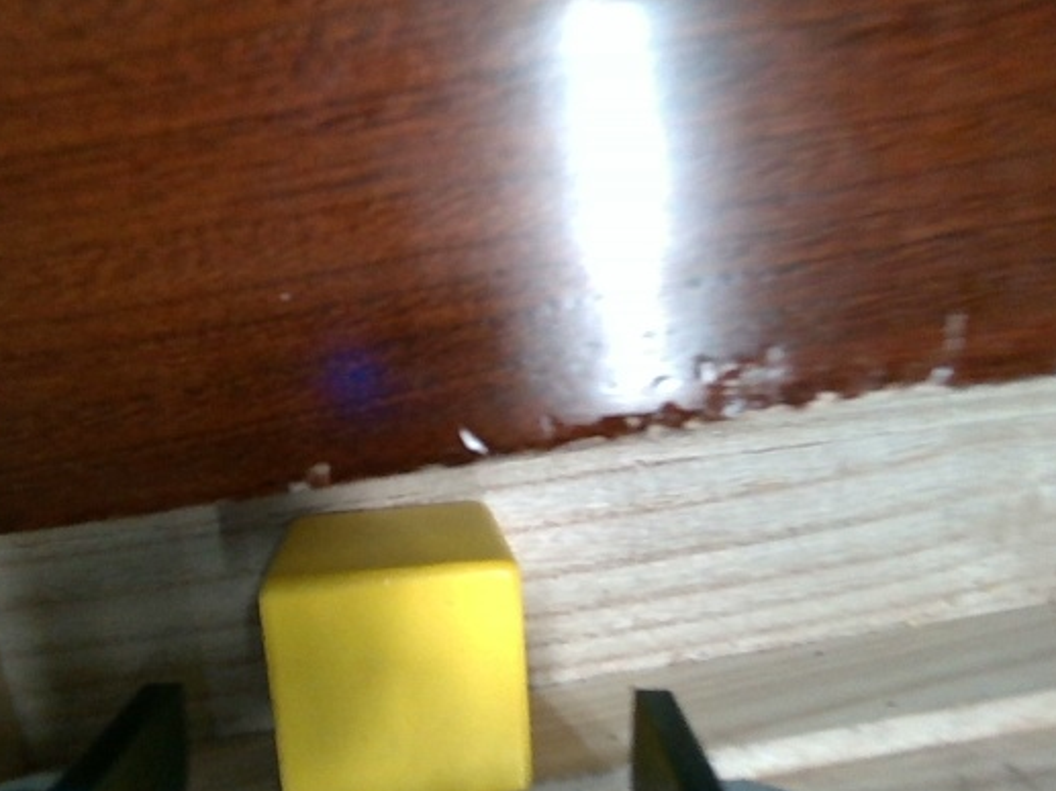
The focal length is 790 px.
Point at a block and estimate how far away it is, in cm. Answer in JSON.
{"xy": [395, 657], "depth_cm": 14.9}
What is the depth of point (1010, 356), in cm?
11.2
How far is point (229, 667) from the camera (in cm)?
19.7
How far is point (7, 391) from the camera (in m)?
0.101
